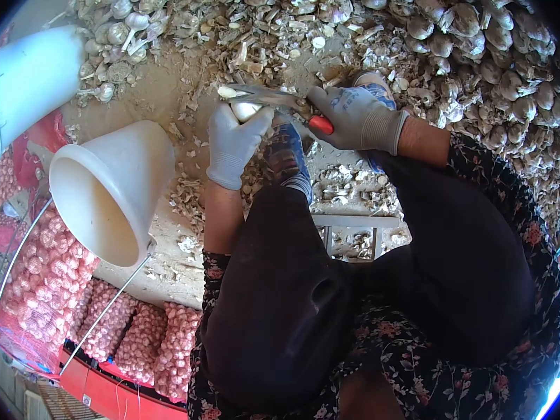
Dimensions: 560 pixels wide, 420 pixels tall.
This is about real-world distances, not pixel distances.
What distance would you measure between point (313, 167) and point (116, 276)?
1.424 m

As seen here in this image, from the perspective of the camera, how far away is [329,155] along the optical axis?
483 mm

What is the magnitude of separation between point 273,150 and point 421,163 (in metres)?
0.304

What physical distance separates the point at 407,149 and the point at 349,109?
8.5cm

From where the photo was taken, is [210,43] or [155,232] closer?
[210,43]

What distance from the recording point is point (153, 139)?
40.7cm

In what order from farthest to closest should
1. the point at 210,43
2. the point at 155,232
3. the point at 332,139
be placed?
the point at 155,232 > the point at 210,43 > the point at 332,139

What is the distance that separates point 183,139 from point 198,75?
0.166m

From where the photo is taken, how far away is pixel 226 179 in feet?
0.884

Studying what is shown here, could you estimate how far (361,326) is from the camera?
20.9cm

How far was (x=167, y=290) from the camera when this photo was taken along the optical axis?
106.5 cm

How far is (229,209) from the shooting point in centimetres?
29.0

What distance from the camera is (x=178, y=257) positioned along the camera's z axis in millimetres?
811

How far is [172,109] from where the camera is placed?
423mm

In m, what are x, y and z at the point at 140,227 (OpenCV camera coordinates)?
(-0.250, 0.030, 0.328)

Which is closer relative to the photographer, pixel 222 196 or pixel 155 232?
pixel 222 196

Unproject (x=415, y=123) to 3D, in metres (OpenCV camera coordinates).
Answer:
(0.163, -0.106, 0.208)

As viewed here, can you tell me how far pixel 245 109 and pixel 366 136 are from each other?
158 millimetres

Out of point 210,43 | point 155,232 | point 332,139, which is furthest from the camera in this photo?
point 155,232

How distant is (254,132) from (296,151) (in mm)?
188

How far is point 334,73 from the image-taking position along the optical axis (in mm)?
358

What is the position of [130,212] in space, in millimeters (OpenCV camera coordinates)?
(-246, 2, 294)
